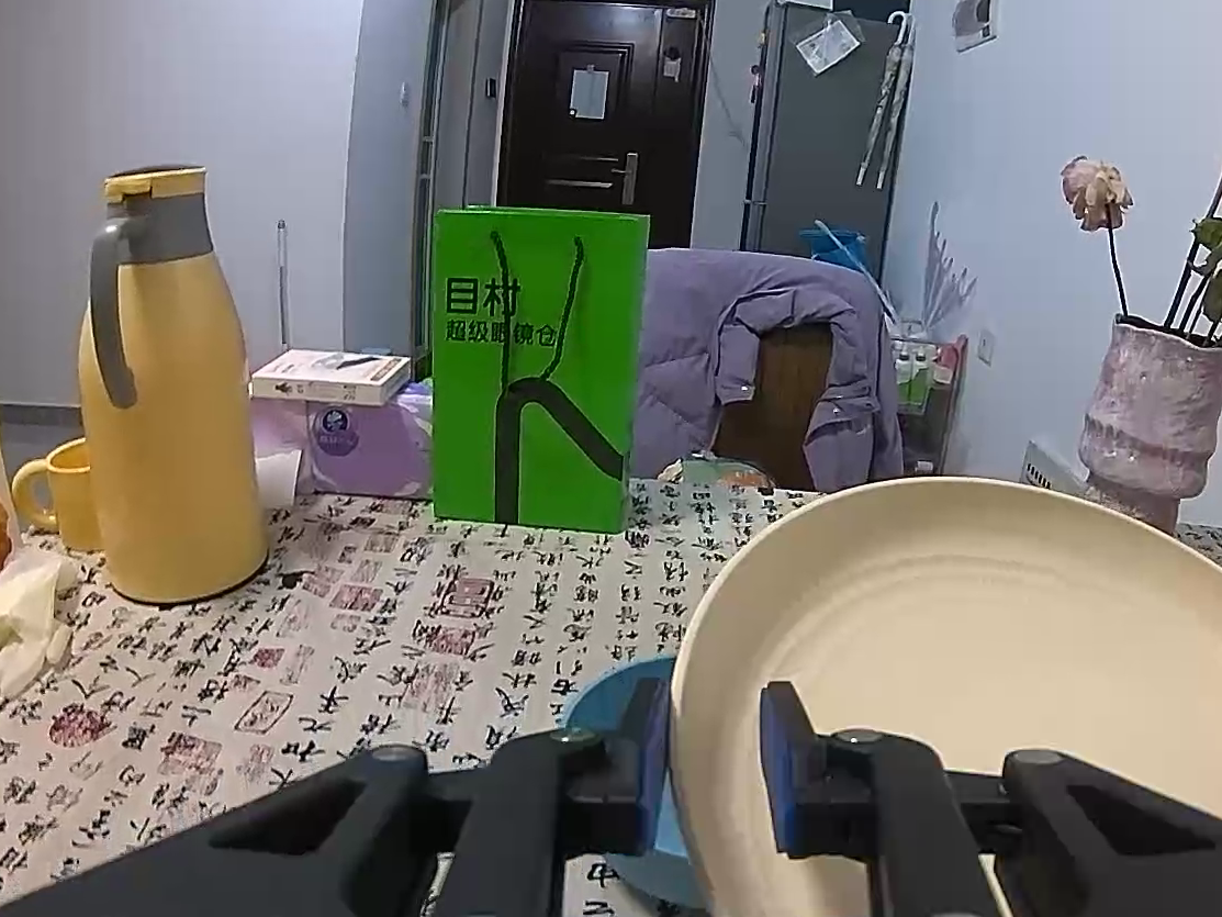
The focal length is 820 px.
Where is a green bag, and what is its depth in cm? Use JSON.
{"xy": [535, 368], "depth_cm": 67.5}
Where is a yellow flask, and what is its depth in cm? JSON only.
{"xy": [169, 403], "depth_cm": 47.5}
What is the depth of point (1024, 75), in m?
1.815
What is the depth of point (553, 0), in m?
4.277
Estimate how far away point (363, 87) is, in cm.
250.7
